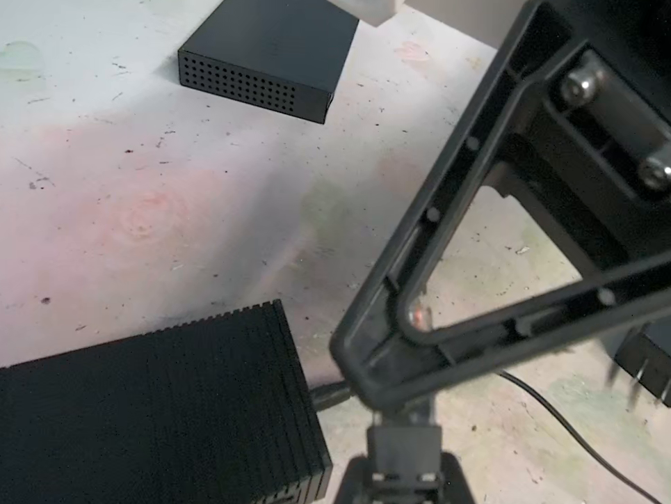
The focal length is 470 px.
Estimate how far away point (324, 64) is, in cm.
33.2
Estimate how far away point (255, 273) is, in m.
0.230
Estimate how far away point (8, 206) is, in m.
0.222
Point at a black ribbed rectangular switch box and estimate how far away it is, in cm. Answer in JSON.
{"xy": [265, 52], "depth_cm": 32.5}
